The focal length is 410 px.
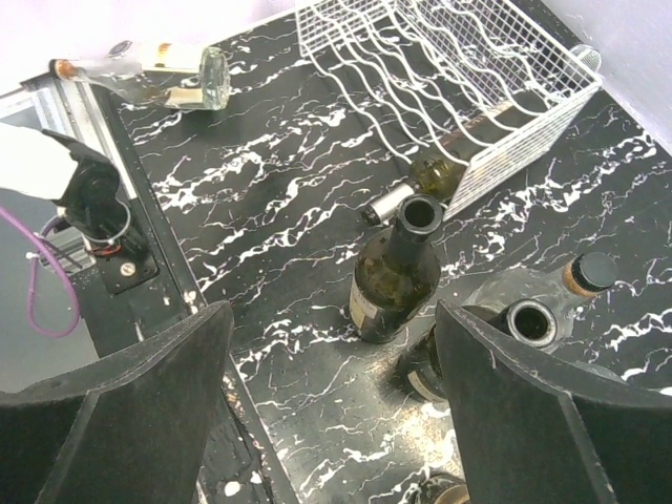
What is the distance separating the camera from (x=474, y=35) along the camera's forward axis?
698mm

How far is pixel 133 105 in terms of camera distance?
0.648 meters

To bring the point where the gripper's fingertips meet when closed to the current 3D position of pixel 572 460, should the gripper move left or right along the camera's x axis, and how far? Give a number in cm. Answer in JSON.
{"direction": "right", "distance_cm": 3.9}

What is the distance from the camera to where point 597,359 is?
0.511m

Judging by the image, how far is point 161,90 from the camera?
0.591 meters

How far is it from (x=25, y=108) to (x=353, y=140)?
1.718 ft

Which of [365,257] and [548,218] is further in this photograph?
[548,218]

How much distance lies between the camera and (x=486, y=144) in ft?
1.592

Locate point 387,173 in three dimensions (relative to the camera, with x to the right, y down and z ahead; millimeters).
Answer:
(75, -121, 604)

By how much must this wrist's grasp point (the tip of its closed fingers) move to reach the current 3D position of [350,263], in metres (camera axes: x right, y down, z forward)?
(0.020, -0.011, 0.406)

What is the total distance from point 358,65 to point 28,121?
1.743ft

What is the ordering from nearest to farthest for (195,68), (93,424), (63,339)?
(93,424)
(63,339)
(195,68)

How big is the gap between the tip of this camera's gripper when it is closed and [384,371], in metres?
0.381

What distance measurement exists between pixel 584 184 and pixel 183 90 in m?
0.605

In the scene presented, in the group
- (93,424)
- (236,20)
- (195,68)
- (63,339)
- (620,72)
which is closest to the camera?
(93,424)

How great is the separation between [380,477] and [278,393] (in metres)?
0.150

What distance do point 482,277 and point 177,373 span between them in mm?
507

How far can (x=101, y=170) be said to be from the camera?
1.510ft

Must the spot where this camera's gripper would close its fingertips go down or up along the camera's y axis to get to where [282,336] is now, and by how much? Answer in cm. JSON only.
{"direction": "down", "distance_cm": 8.1}

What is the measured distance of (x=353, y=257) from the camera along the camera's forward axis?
0.557 m

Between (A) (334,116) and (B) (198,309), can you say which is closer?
(B) (198,309)

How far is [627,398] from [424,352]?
30.2 cm

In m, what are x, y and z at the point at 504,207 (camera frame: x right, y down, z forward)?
(0.240, -0.070, 0.586)

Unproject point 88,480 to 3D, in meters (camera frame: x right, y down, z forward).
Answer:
(-0.040, 0.036, 0.065)

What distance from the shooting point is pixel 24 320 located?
0.526 meters

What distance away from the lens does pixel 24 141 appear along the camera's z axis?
0.396 m

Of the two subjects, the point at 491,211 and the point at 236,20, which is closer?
the point at 491,211
